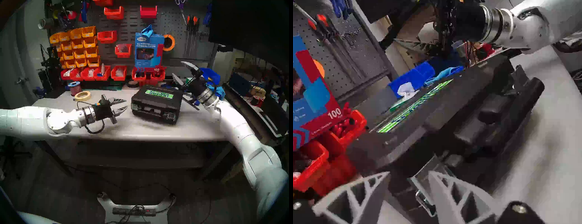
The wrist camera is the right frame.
The tool box at (459, 105) lies at roughly 20 cm from the camera.
The distance between the camera and point (308, 216) comes out to 6 cm.
In this image, the depth of point (463, 188) is roughly 10 cm.
The distance between the camera and point (371, 26) comes out to 100 cm.
Seen from the camera, of point (375, 83) and point (301, 98) the further one is point (375, 83).
distance from the tool box at (459, 105) to point (463, 188) is roughly 11 cm
Point (354, 88) has a depth from the camera of 68 cm.
The z-distance from the camera to point (477, 208) is 9 cm.
